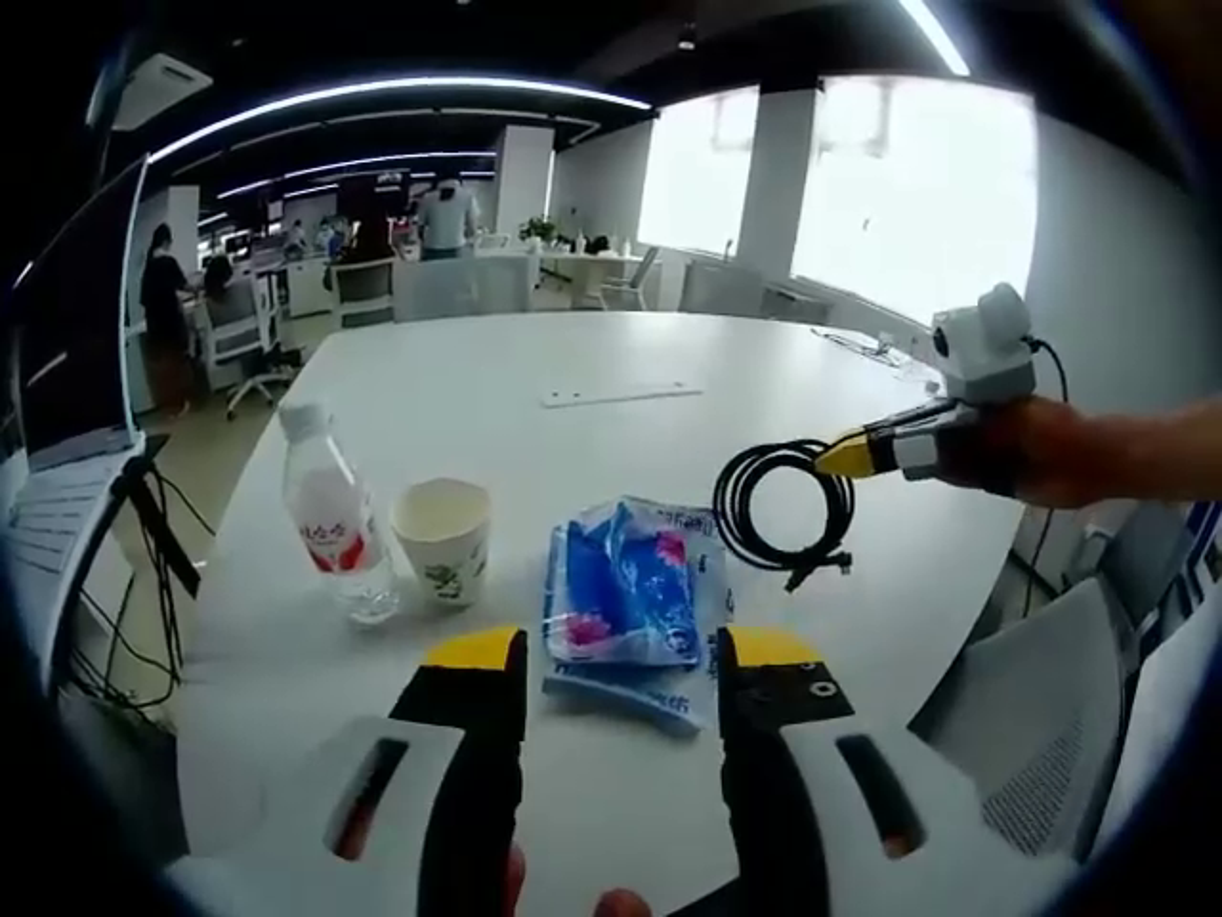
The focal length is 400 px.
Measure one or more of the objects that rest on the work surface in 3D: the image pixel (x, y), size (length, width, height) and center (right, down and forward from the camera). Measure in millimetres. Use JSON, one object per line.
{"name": "paper cup", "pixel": [442, 526], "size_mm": [71, 64, 80], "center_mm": [-123, 69, 276]}
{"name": "blue plastic package", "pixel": [627, 575], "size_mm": [136, 100, 43], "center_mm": [11, 96, 293]}

